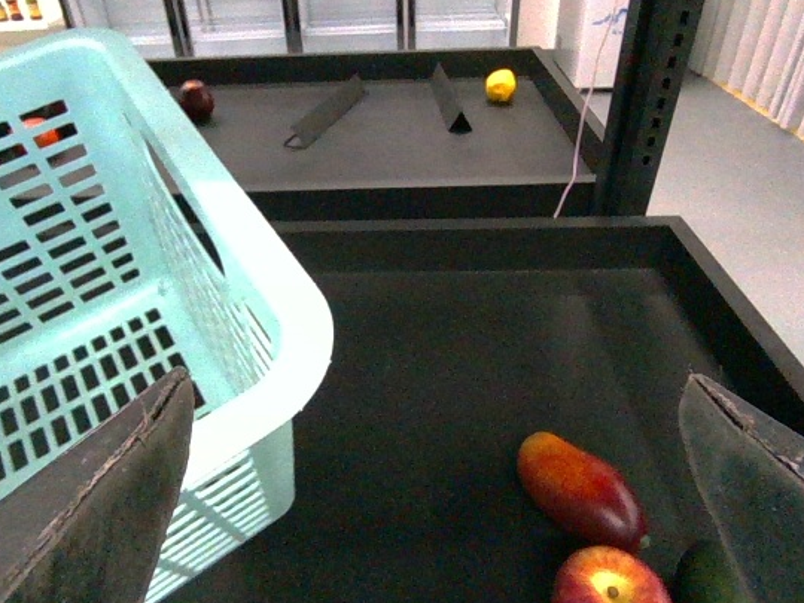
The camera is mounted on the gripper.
[INFO] the apple near (x=600, y=579) left-right relation to gripper: right
[INFO] lateral correction for the basket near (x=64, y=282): left
[INFO] the elongated orange-red fruit separation from fingertips: 433 millimetres
[INFO] approach-axis distance from fingertips to the basket: 271 millimetres
[INFO] wrist-cam vertical offset from the gripper axis to the apple near (x=600, y=579): down by 320 millimetres
[INFO] end effector to the apple near (x=600, y=579) axial: 163 millimetres
